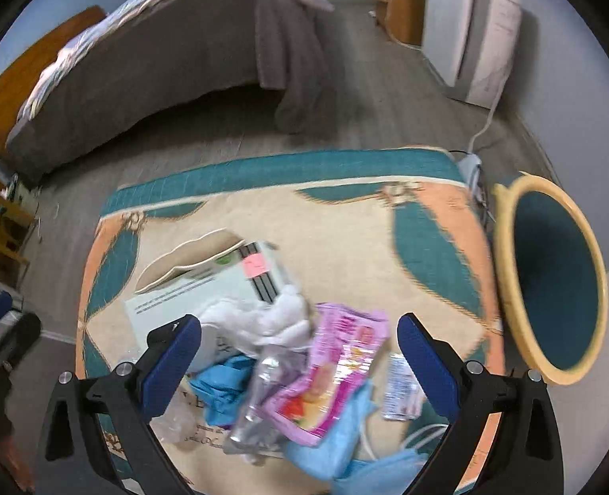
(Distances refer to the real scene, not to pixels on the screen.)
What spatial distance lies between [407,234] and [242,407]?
20.4 cm

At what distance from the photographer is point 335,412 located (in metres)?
0.142

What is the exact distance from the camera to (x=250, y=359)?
0.154m

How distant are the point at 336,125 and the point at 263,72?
0.854ft

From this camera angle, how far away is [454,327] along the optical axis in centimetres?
17.7

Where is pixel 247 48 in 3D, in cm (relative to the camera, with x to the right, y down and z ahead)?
(-13.3, -47.7, 42.9)

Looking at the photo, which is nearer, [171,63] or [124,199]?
[124,199]

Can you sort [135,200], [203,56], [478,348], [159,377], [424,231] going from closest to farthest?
[159,377] < [478,348] < [424,231] < [135,200] < [203,56]

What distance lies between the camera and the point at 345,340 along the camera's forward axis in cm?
17.7

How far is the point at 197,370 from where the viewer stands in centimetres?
14.6

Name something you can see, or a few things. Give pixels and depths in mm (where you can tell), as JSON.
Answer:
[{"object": "pink wrapper", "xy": [333, 368], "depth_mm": 160}, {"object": "white carton", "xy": [223, 285], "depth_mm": 170}, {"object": "bin", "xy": [556, 285]}, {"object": "rug", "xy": [433, 245], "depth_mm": 212}]

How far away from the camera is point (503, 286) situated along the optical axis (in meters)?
0.166

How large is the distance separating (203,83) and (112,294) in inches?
23.16

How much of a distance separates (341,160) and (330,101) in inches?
22.69

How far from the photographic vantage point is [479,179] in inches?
19.82

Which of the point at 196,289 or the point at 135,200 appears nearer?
the point at 196,289

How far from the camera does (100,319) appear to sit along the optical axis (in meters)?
0.220

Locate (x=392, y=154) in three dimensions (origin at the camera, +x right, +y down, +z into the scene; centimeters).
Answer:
(10.1, -10.7, 25.3)
